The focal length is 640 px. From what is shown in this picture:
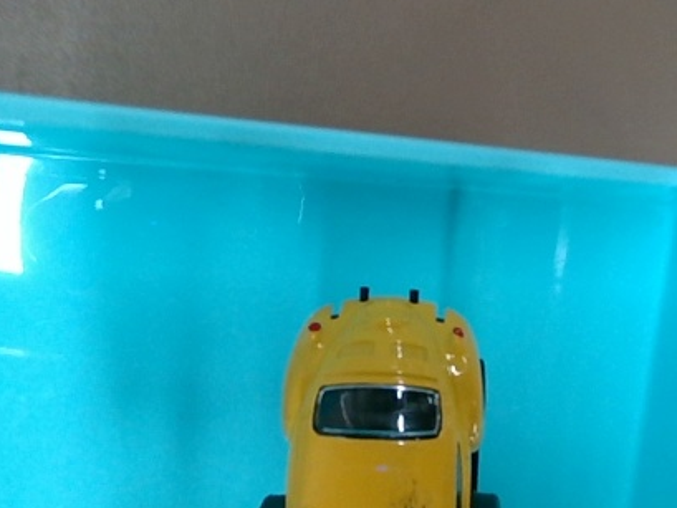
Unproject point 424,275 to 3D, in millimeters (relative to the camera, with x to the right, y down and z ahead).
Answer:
(31, 8, 227)

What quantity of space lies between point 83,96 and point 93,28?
0.066 ft

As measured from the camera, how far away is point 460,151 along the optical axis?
177 millimetres

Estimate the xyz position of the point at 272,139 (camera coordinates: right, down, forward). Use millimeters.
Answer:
(-16, -29, 166)

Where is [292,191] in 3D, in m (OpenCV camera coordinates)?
(-0.014, -0.020, 0.212)

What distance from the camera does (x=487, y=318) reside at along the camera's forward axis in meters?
0.238

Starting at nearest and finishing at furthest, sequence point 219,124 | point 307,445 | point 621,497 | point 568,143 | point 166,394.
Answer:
1. point 307,445
2. point 219,124
3. point 166,394
4. point 568,143
5. point 621,497

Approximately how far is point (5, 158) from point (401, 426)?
0.138 meters

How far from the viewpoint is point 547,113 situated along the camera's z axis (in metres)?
0.239

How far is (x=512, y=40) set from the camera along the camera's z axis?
0.762 feet

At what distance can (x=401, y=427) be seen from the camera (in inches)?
5.00

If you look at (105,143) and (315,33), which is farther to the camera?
(315,33)

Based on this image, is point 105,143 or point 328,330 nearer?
point 328,330

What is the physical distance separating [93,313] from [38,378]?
0.026 metres

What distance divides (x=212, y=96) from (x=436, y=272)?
94mm

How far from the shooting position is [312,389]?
13.5 centimetres

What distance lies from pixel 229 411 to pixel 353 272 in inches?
2.47

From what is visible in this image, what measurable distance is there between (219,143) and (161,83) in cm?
2.7

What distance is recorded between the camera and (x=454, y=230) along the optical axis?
229 millimetres

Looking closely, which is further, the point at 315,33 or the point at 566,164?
the point at 315,33

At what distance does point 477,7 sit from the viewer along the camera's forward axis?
0.228 meters

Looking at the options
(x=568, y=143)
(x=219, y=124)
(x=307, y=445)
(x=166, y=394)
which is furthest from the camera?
(x=568, y=143)

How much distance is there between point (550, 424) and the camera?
255mm
